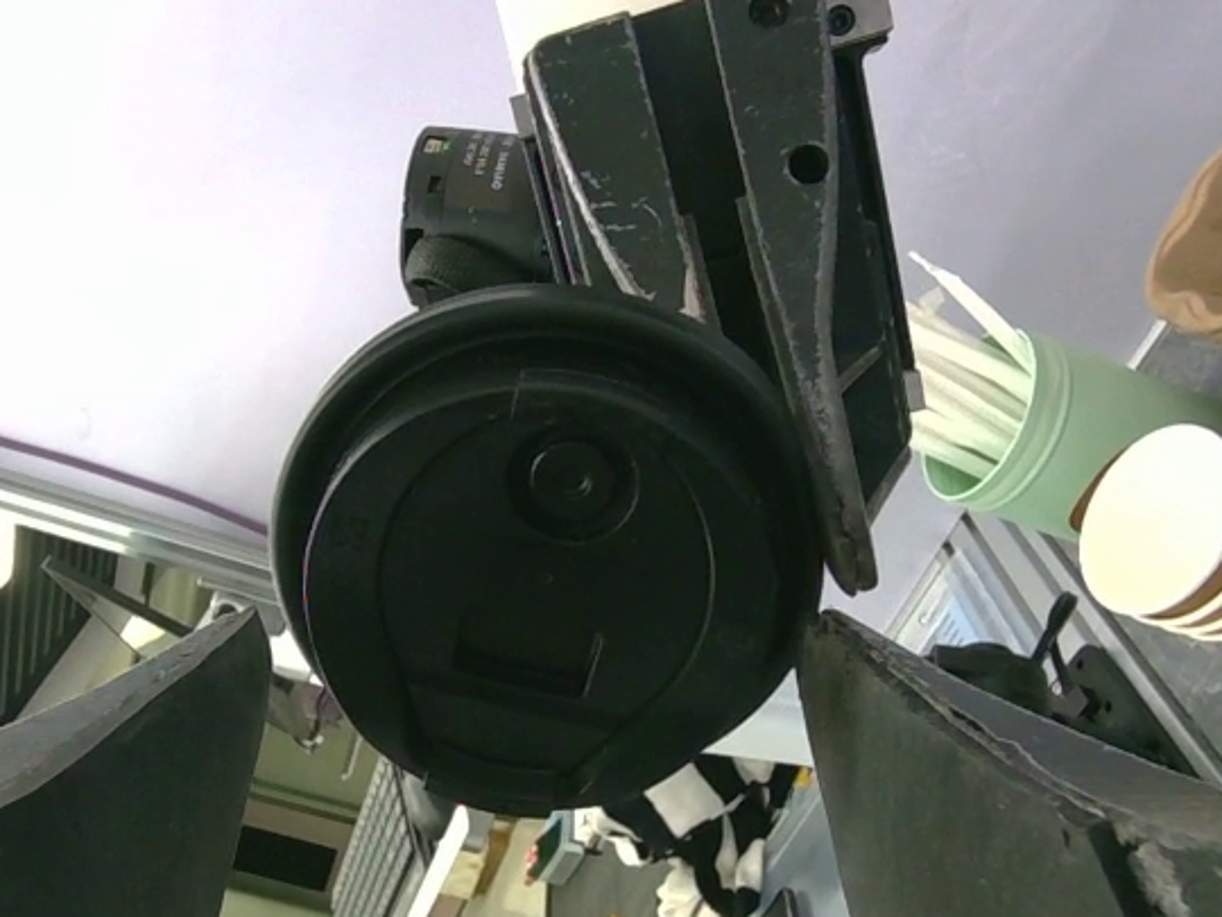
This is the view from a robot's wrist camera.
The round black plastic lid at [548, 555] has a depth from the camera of 14.3 centimetres.
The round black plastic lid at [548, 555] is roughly 8.1 centimetres across.
